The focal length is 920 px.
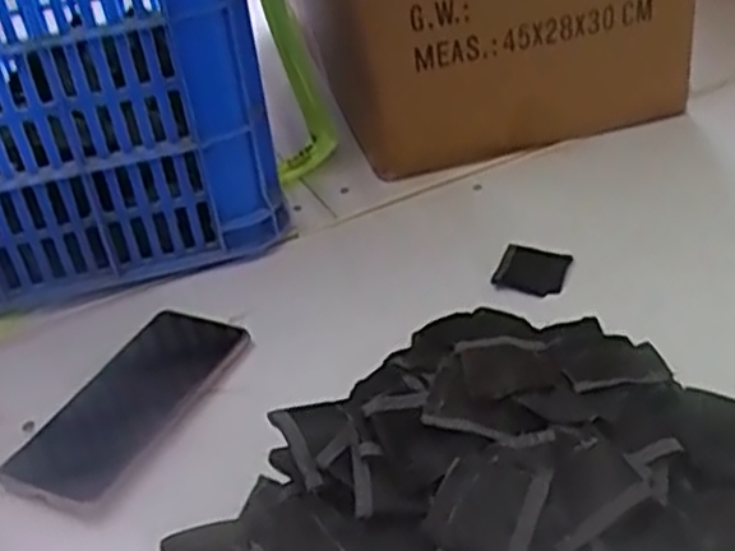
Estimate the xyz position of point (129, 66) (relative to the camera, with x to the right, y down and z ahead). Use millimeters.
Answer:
(-163, -143, 633)

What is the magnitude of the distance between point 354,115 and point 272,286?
0.185 metres

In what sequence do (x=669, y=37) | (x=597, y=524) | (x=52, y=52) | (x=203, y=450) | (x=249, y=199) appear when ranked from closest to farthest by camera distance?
(x=597, y=524) < (x=203, y=450) < (x=52, y=52) < (x=249, y=199) < (x=669, y=37)

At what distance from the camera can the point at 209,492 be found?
50.5cm

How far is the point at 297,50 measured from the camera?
0.785m

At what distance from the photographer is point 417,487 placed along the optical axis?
1.434 ft

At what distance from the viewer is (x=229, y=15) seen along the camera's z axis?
0.612 metres

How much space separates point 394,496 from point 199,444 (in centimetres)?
15.5

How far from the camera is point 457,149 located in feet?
2.612

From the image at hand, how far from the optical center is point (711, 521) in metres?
0.435

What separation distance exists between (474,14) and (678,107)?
22.2 centimetres

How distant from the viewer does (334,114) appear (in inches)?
31.84

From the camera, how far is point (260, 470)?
512mm

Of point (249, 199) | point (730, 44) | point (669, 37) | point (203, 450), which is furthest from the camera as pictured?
point (730, 44)

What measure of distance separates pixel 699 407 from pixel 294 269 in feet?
1.102

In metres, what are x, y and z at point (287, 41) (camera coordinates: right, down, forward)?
(-0.069, -0.201, 0.793)

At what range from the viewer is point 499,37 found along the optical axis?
73.7 centimetres

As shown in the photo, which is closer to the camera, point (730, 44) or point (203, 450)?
point (203, 450)

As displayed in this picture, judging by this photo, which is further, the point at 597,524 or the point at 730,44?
the point at 730,44

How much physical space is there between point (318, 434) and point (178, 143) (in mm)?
277

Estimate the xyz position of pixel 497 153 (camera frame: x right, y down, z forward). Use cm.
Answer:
(11.4, -10.7, 80.8)

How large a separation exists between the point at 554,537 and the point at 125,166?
0.393 m

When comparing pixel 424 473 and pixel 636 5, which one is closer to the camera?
pixel 424 473
